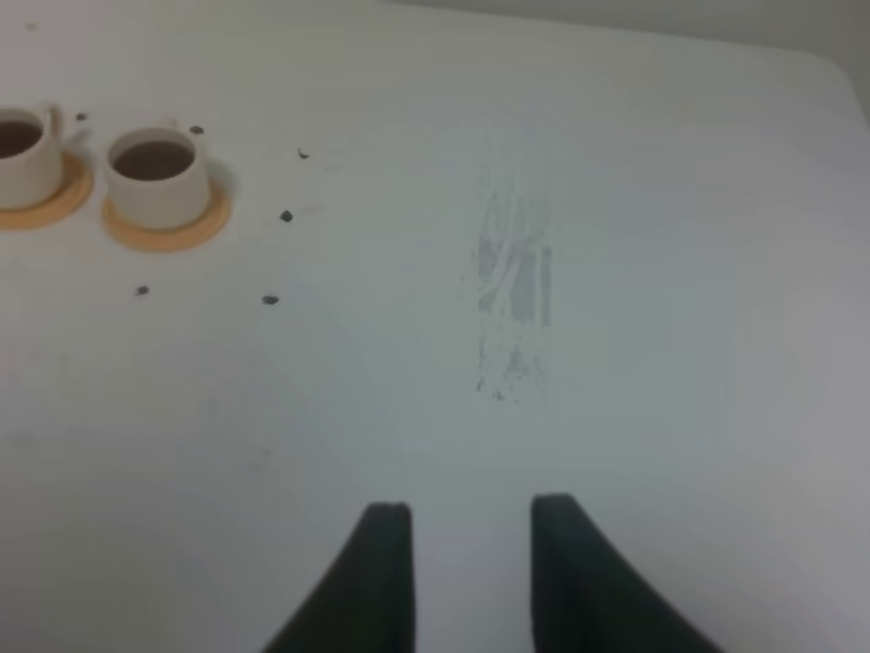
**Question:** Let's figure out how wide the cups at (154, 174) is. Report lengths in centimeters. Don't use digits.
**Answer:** five centimetres

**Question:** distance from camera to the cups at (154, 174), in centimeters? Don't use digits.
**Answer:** fifty centimetres

